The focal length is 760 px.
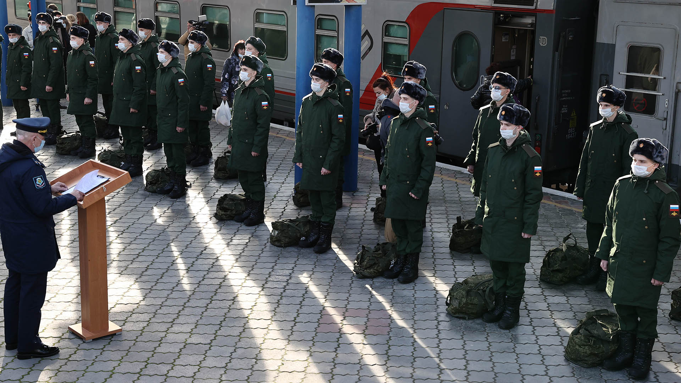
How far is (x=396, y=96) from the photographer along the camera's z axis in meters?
8.41

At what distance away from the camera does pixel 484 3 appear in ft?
36.8

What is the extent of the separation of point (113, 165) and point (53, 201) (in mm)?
6248

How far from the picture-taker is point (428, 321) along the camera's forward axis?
6.99 m

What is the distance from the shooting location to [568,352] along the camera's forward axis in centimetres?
630

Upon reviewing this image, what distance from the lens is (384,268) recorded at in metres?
8.01

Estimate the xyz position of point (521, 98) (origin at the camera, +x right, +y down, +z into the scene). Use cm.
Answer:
(270, -138, 1134)

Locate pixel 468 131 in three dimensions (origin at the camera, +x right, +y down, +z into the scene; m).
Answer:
(1.98, -0.93, 11.79)

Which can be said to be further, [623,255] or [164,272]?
[164,272]

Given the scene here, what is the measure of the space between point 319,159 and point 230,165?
138 cm

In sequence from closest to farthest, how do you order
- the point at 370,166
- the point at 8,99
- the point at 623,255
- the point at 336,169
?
the point at 623,255, the point at 336,169, the point at 370,166, the point at 8,99

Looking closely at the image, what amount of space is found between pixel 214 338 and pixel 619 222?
3.47 meters

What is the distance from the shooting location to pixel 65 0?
19.4m

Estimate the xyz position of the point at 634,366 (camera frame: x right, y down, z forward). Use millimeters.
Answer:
(2316, 1378, 6004)

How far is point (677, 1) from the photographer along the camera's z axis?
9.44 meters

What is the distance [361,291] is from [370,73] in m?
6.17

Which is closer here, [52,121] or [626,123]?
[626,123]

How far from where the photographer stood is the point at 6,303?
6.10 metres

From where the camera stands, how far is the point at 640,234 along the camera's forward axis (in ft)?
19.0

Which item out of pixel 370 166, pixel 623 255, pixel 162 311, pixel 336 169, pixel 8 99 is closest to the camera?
pixel 623 255

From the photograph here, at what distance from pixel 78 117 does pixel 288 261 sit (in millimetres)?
5757

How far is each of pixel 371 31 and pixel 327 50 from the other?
398cm

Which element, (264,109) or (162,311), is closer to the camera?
(162,311)
